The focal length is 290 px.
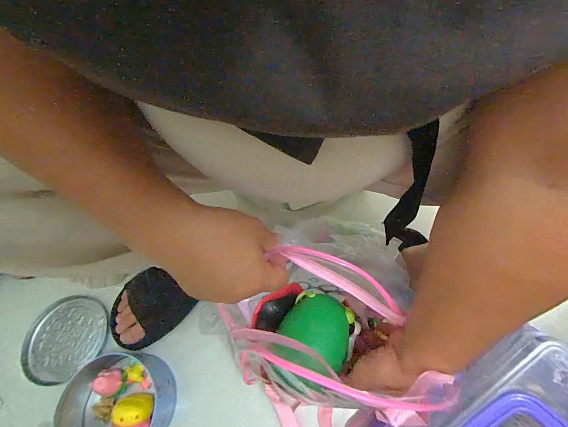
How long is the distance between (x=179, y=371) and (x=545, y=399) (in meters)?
0.438

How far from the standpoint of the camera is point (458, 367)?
0.762 feet

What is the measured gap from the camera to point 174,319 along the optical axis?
0.480 m

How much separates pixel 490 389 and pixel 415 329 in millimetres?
102

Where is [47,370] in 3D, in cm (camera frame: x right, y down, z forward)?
(-37.6, 25.0, 45.5)

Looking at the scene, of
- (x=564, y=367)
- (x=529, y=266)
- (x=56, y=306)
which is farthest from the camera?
(x=56, y=306)

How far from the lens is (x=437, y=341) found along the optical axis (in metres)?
0.247

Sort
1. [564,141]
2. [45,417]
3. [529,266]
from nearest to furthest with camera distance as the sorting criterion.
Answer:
[564,141] → [529,266] → [45,417]

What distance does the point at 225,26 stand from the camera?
18.4 cm

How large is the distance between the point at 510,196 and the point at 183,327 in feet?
1.514

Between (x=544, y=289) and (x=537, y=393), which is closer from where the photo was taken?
(x=544, y=289)

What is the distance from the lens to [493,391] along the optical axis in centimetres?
28.0

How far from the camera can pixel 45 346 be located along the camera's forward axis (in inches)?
18.85

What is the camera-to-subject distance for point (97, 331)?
0.486 meters

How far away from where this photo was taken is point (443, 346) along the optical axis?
24.2cm

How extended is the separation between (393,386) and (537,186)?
0.691 ft

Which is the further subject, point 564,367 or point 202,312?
point 202,312

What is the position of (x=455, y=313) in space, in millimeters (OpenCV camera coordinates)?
(136, 79, 227)

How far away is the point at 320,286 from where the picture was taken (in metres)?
0.402

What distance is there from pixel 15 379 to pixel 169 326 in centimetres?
26.2

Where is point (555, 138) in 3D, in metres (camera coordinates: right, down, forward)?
(0.134, -0.037, 0.142)

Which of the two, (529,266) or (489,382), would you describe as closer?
(529,266)

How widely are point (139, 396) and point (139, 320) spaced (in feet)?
0.353
